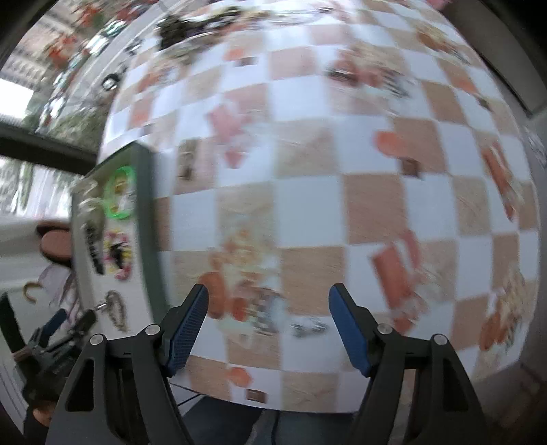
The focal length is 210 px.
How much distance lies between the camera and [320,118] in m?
0.192

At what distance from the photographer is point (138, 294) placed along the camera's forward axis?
0.240m

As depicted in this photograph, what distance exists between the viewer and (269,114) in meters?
0.207

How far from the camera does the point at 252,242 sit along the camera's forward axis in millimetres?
206

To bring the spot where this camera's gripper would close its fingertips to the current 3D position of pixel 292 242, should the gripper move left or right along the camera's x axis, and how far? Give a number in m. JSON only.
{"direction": "right", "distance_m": 0.021}

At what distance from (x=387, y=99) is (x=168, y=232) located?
0.987ft

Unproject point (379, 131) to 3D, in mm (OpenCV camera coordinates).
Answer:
(115, -105, 176)

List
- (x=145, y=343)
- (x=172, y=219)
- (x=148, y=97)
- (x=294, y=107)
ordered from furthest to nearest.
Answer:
(x=148, y=97) → (x=172, y=219) → (x=294, y=107) → (x=145, y=343)

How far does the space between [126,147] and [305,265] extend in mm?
272

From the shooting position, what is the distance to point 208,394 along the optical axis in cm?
21.3

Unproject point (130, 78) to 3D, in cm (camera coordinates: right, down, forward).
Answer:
(-30.0, -33.9, 28.7)

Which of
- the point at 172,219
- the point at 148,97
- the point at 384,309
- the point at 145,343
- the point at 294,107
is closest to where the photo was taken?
the point at 145,343

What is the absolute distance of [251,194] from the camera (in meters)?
0.208

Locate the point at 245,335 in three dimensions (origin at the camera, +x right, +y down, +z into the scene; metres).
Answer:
(-0.024, 0.107, 0.204)

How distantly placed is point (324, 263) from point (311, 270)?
0.014m

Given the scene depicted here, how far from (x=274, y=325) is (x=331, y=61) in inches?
12.48

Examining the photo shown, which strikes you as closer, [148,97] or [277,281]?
[277,281]

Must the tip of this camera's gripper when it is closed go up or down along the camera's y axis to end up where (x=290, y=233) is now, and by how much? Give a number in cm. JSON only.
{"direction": "up", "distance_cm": 3.7}

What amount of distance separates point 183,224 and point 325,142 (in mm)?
179

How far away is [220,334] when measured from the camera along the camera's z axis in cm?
21.2

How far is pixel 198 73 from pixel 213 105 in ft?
0.292

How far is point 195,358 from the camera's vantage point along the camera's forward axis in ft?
0.722

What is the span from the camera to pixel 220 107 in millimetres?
223

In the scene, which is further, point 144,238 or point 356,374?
point 144,238

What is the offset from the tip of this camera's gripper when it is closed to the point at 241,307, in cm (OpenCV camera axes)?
(-2.9, 3.9, 7.8)

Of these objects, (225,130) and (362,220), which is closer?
(362,220)

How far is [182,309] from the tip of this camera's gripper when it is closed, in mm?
60
